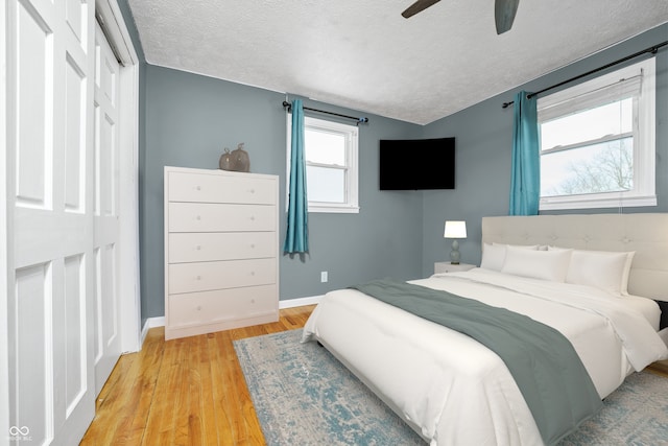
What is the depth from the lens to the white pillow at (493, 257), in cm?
280.1
